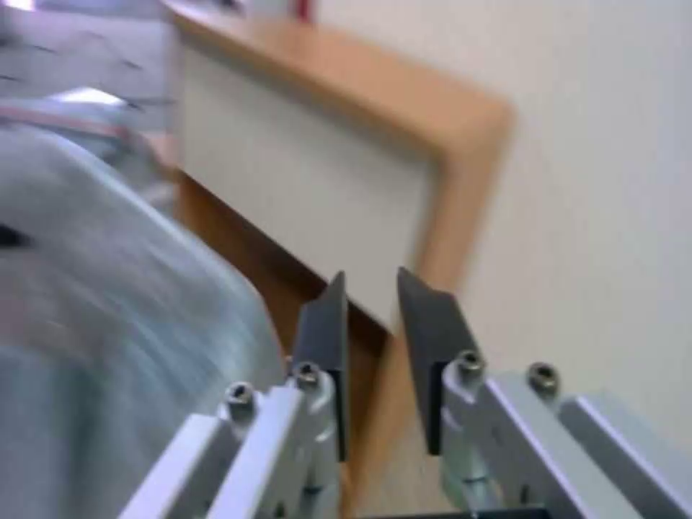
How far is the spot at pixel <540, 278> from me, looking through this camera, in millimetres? Close to 603 millimetres.
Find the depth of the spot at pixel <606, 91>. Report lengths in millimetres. Roughly 485 millimetres from the viewpoint.
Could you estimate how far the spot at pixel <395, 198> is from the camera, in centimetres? 34.7 centimetres, roughly.
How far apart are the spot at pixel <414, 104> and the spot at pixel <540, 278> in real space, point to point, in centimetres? Somewhere around 38.7 centimetres.
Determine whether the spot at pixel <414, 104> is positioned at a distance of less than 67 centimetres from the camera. Yep
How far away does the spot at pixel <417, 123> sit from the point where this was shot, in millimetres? Depth: 310 millimetres.
